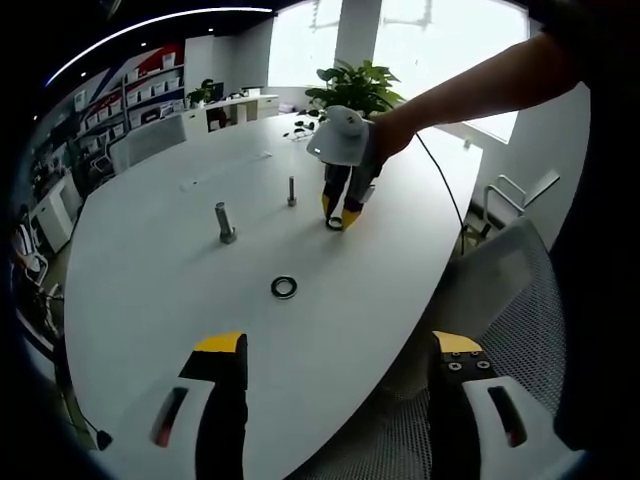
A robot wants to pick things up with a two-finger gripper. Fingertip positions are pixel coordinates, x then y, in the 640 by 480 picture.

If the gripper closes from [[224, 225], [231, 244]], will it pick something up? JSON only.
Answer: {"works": false, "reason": "finger_hits_object"}

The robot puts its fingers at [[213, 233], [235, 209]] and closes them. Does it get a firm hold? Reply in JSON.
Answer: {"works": true}

